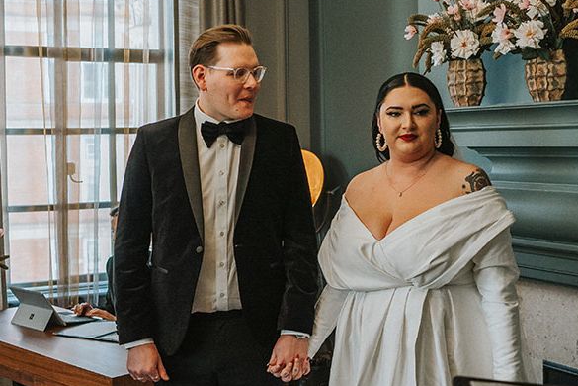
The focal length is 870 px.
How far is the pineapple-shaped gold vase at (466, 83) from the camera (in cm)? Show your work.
Opposite edges: (466, 59), (466, 107)
True size ≈ 17.1 cm
Size in pixels = 107 - 59 = 48 px
Distance = focal length * true size / size in pixels = 870 * 17.1 / 48 = 309.9 cm
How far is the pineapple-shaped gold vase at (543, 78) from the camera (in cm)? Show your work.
Opposite edges: (545, 52), (545, 102)
True size ≈ 16.2 cm
Size in pixels = 102 - 52 = 50 px
Distance = focal length * true size / size in pixels = 870 * 16.2 / 50 = 281.9 cm
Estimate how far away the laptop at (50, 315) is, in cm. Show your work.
Opposite edges: (17, 300), (93, 320)
True size ≈ 31.7 cm
Size in pixels = sqrt((93 - 17)^2 + (320 - 300)^2) = 79 px
Distance = focal length * true size / size in pixels = 870 * 31.7 / 79 = 349.1 cm
